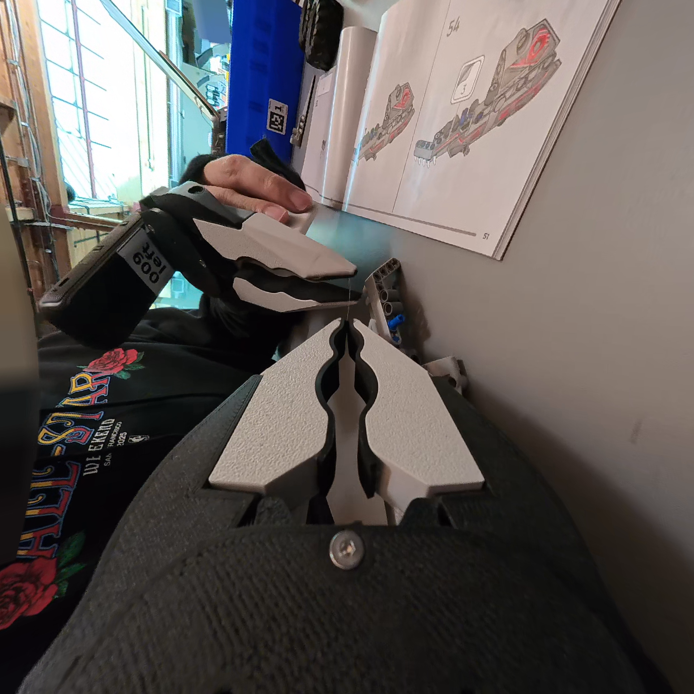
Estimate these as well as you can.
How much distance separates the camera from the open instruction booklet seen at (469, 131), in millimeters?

about 138 millimeters

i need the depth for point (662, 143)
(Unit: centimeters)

about 8 centimeters

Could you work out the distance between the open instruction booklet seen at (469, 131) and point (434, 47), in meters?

about 0.07 meters

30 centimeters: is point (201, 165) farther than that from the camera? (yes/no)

no

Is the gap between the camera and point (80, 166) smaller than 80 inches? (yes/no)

no

